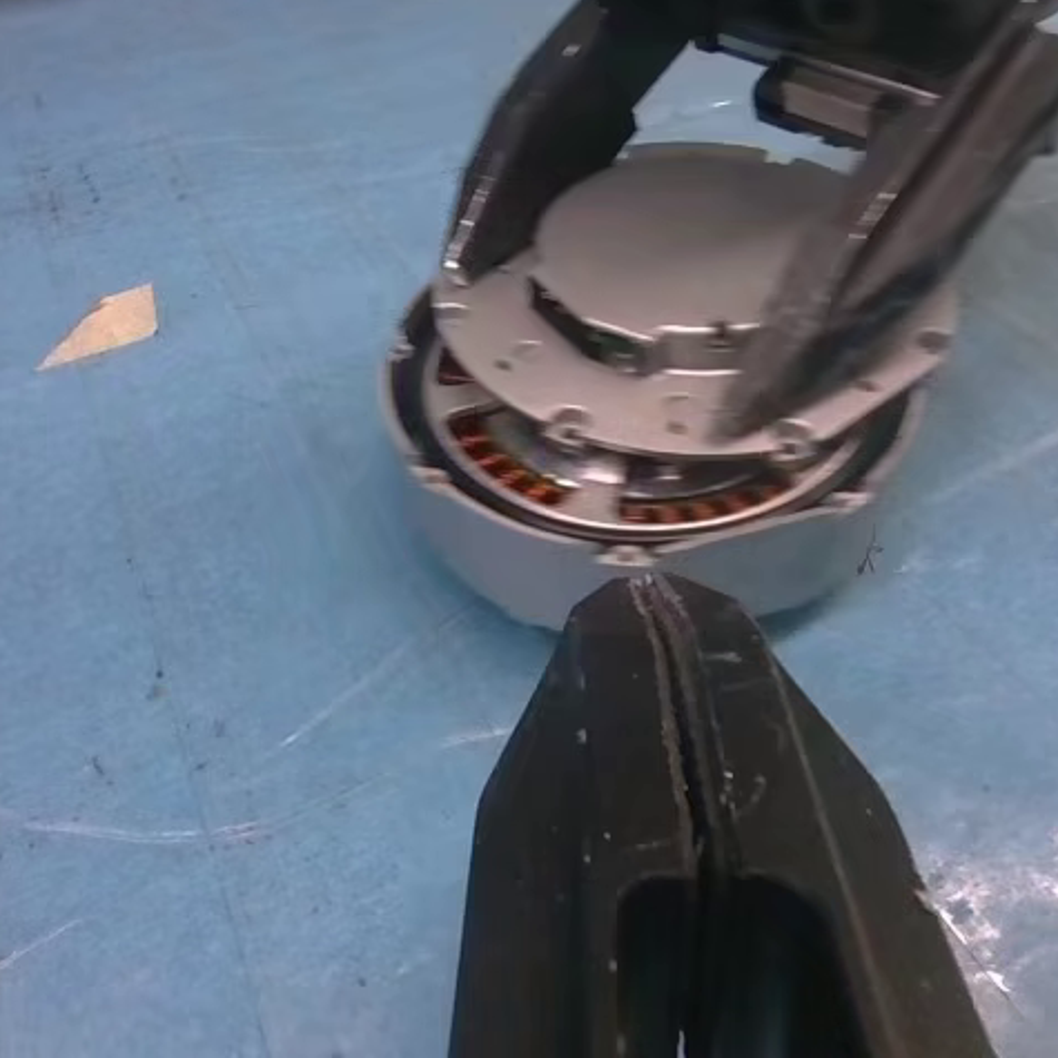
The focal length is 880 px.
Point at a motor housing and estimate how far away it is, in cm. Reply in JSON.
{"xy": [600, 546], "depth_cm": 13.3}
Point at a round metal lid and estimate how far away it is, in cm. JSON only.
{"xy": [691, 277], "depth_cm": 14.4}
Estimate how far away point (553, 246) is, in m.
0.152
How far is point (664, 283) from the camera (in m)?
0.143
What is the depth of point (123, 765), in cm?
14.0
